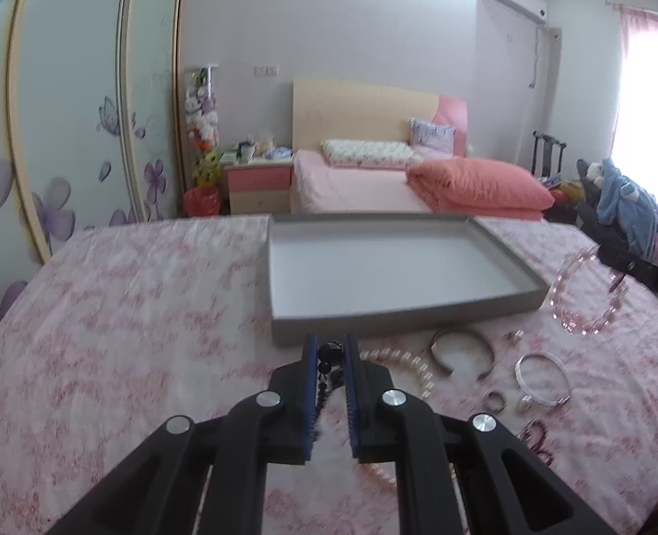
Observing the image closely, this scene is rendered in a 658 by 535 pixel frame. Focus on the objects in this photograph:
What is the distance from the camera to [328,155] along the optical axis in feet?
5.989

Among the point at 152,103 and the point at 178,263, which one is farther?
the point at 152,103

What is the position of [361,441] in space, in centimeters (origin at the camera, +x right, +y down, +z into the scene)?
(0.8, 4.1, 6.1)

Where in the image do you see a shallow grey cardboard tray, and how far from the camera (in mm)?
(408,315), 247 mm

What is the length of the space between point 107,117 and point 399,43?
80.91 inches

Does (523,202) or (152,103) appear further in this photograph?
(152,103)

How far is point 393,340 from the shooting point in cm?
25.7

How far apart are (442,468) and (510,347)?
0.261m

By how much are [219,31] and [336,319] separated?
228.7cm

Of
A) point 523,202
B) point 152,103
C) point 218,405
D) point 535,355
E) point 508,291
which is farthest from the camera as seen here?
point 152,103

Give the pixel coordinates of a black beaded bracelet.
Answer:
[329, 365]

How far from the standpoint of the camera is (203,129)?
1.725 meters

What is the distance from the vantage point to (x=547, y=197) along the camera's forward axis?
1.185 meters

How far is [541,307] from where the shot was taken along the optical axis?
0.990 feet

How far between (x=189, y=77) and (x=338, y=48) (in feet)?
3.589

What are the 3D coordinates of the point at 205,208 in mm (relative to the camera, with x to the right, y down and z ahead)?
(-809, -391, 1789)

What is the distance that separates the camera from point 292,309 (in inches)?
11.19

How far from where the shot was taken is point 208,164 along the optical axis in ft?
6.018

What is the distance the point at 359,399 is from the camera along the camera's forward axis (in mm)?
74
